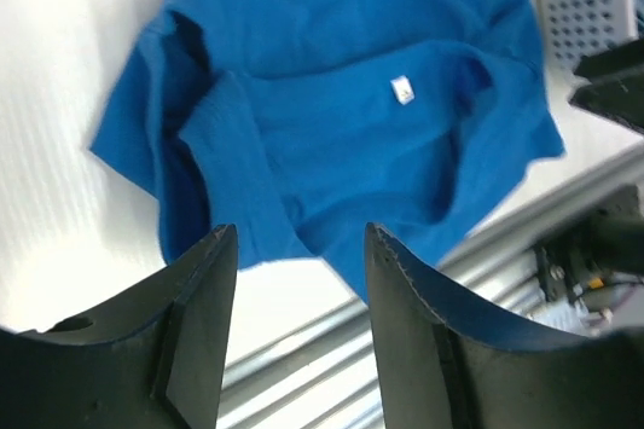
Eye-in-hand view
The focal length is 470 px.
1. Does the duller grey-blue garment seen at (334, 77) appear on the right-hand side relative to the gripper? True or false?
True.
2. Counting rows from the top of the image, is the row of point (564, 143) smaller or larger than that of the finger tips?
The row number is smaller for point (564, 143).
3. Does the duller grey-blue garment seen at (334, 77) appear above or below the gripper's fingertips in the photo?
The duller grey-blue garment seen at (334, 77) appears above the gripper's fingertips in the photo.
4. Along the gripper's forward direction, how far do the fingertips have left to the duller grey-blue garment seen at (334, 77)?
14.9 cm or so.
